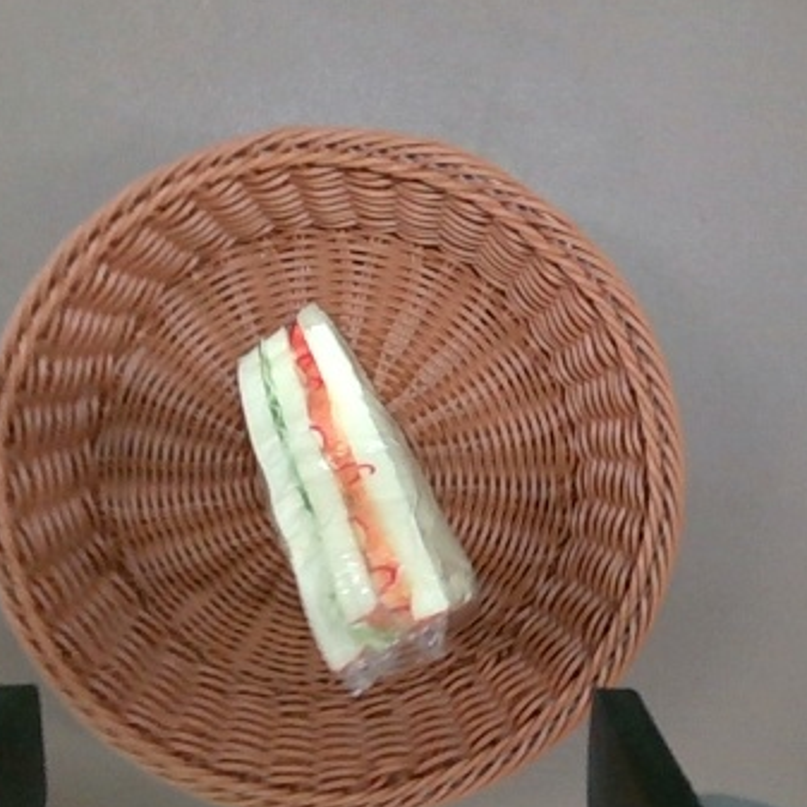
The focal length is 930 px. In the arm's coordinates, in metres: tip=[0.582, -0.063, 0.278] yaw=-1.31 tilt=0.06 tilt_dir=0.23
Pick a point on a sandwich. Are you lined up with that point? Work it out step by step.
Sandwich: pixel (353, 501)
Where the gripper would land: (355, 501)
Error right in the image ≈ 0.000 m
Error up in the image ≈ -0.001 m
Image right, in the arm's axes = (cos(yaw), sin(yaw)) = (cos(-1.31), sin(-1.31)) = (0.258, -0.966)
Image up, in the arm's axes = (-sin(yaw), cos(yaw)) = (0.966, 0.258)
Move = error right × image right + error up × image up = 0.000 × (0.258, -0.966) + (-0.001) × (0.966, 0.258) = (-0.001, 0.000) m
Goal = tip + move = (0.582, -0.063) + (-0.001, 0.000) = (0.581, -0.063) m
Distance to move = √((-0.001)² + 0.000²) = 0.001 m
Lined up (within 0.02 m)? 0.001 < 0.02, so yes
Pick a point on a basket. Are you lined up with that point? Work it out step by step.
Basket: pixel (149, 611)
Where the gripper would land: (355, 501)
Error right in the image ≈ -0.101 m
Error up in the image ≈ -0.070 m
Image right, in the arm's axes = (cos(yaw), sin(yaw)) = (cos(-1.31), sin(-1.31)) = (0.258, -0.966)
Image up, in the arm's axes = (-sin(yaw), cos(yaw)) = (0.966, 0.258)
Move = error right × image right + error up × image up = -0.101 × (0.258, -0.966) + (-0.070) × (0.966, 0.258) = (-0.094, 0.080) m
Goal = tip + move = (0.582, -0.063) + (-0.094, 0.080) = (0.488, 0.017) m
Distance to move = √((-0.094)² + 0.080²) = 0.123 m
Lined up (within 0.02 m)? 0.123 ≥ 0.02, so no
